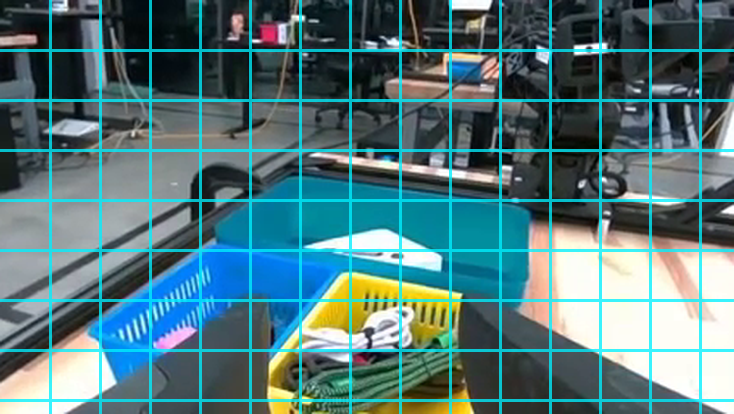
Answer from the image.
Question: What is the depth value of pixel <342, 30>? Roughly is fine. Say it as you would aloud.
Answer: four hundred seventy-seven centimetres

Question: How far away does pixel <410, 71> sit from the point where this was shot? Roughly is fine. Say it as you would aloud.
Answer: two hundred twenty-eight centimetres

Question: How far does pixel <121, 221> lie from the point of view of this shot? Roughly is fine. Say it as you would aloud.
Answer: two hundred eighty-seven centimetres

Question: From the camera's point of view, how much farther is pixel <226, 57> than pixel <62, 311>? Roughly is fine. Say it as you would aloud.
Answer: four hundred seventy-four centimetres

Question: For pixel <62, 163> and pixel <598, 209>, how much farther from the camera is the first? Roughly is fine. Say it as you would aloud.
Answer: three hundred five centimetres

